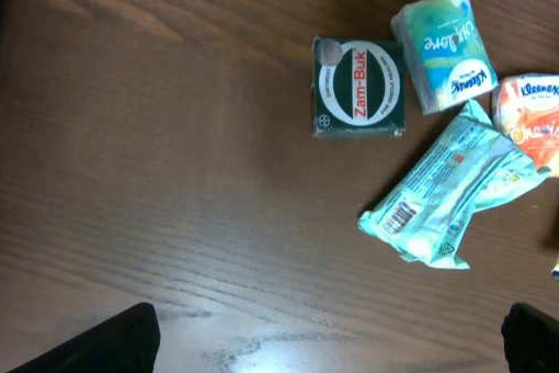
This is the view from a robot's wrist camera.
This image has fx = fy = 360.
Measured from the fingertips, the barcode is 16.0 centimeters away.
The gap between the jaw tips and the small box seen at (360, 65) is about 18.9 centimeters.
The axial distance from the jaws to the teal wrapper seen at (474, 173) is 15.3 centimeters.
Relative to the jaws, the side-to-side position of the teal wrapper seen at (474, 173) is 9.8 centimeters right.
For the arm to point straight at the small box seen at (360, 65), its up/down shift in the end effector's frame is 4.7 centimeters up.
